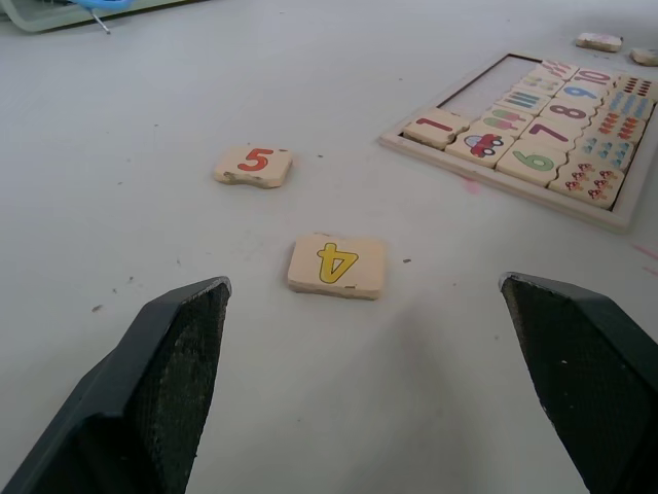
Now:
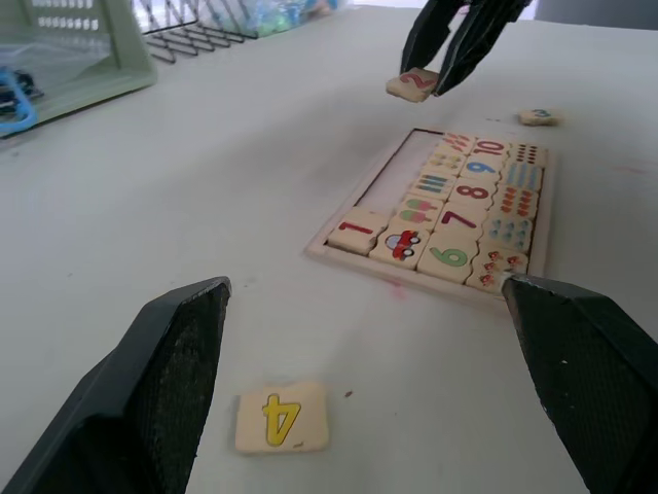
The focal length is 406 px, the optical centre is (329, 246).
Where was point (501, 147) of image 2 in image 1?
[606, 78]
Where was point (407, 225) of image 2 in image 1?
[491, 130]
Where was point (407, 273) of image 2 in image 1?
[485, 169]
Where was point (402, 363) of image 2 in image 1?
[468, 244]
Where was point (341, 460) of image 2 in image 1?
[393, 311]
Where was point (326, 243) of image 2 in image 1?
[401, 134]
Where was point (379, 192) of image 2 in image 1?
[463, 101]
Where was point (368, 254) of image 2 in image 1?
[444, 148]
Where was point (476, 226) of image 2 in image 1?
[568, 141]
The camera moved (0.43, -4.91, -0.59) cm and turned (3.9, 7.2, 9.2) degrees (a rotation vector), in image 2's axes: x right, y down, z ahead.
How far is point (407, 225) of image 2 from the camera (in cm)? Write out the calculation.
In image 1: (491, 130)
Lens distortion: small
Corrected for the turn = (491, 130) rotated by (-3.9, -7.2, -9.2) degrees = (415, 144)
Shift in y = 144 − 225 = -81 px
Pixels from centre = 144 − 246 = -102 px
Depth = (focal length × move down − pixels from centre × move ahead) ÷ shift = (406 × (-4.91) − (-102) × (-0.59)) ÷ (-81) = (-1993.46 − 60.18) ÷ (-81) = -2053.64 ÷ (-81) = 25.4 cm
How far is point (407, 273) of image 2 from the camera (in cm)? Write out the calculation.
In image 1: (485, 169)
Lens distortion: small
Corrected for the turn = (485, 169) rotated by (-3.9, -7.2, -9.2) degrees = (416, 181)
Shift in y = 181 − 273 = -92 px
Pixels from centre = 181 − 246 = -65 px
Depth = (focal length × move down − pixels from centre × move ahead) ÷ shift = (406 × (-4.91) − (-65) × (-0.59)) ÷ (-92) = (-1993.46 − 38.35) ÷ (-92) = -2031.81 ÷ (-92) = 22.1 cm
